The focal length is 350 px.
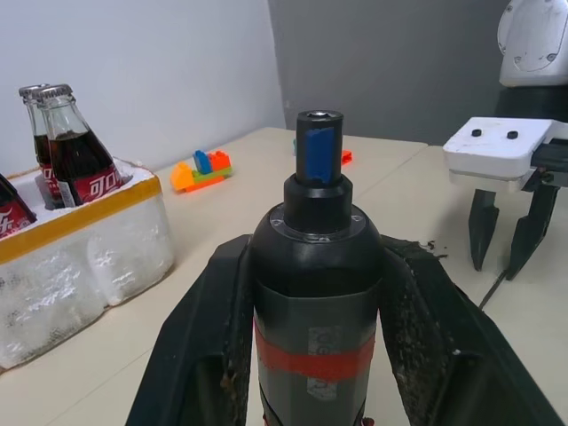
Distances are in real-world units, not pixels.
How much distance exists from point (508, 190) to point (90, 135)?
11.98 inches

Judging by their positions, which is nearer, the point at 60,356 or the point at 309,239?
the point at 309,239

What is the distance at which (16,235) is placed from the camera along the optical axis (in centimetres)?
23.1

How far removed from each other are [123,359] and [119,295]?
0.067 metres

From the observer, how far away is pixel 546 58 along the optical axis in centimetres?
20.8

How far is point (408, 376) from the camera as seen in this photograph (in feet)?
0.235

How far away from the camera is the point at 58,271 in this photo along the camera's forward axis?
263 mm

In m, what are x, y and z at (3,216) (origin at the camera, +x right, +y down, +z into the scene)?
(-0.200, 0.001, 0.246)

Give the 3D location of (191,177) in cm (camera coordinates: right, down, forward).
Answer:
(-14.1, -5.7, 53.2)

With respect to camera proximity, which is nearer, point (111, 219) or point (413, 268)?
point (413, 268)

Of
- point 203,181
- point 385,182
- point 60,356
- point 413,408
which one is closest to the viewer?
point 413,408

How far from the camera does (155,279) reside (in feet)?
1.089

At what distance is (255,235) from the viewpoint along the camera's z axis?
3.45 inches

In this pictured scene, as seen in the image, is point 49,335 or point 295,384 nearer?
point 295,384

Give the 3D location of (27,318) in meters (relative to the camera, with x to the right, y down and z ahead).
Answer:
(-0.188, 0.076, 0.253)

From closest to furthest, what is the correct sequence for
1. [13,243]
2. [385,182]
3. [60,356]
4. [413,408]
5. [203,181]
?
[413,408] < [13,243] < [60,356] < [385,182] < [203,181]

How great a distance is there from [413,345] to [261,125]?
2.634 feet

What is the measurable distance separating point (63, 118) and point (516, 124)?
1.038 ft

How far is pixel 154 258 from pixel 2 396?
5.61 inches

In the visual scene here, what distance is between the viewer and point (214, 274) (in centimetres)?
7.5

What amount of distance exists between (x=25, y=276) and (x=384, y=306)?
262 mm

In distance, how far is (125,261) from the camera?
30.2 cm

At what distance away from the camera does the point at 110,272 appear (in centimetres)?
29.5
